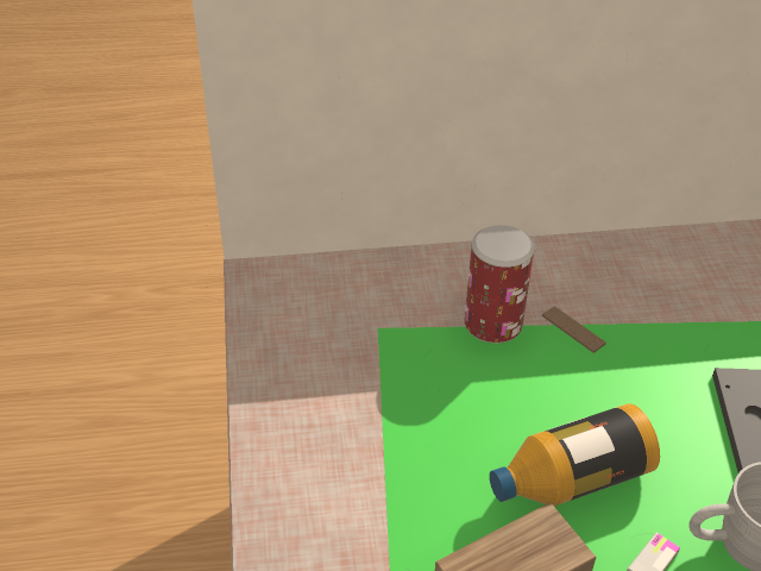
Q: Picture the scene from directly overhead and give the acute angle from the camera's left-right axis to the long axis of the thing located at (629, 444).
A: 22°.
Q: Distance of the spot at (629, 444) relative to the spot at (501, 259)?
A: 228mm.
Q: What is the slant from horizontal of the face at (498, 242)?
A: 0°.
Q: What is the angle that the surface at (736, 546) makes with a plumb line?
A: 8°.
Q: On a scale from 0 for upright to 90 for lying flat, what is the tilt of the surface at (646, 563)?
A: 90°.
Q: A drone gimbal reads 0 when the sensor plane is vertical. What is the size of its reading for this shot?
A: 43°.
